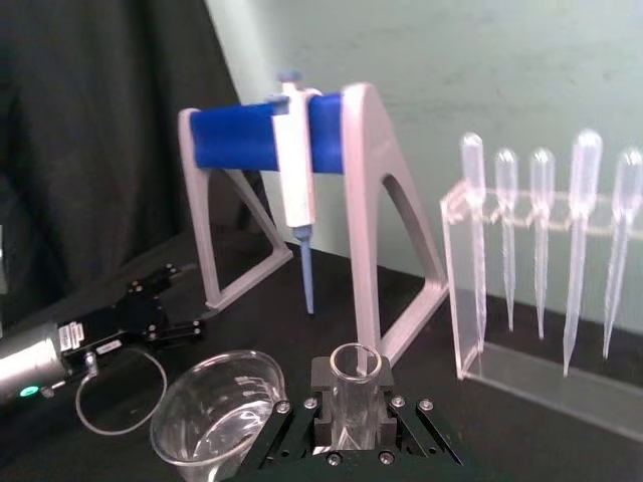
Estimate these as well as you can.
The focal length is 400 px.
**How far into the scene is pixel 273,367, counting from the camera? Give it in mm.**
About 292 mm

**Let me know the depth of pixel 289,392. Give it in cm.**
About 41.4 cm

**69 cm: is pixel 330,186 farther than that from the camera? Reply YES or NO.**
YES

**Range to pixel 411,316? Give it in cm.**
About 46.0 cm

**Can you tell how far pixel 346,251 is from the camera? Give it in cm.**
About 112.8 cm

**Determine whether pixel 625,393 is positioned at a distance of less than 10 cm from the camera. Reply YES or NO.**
NO

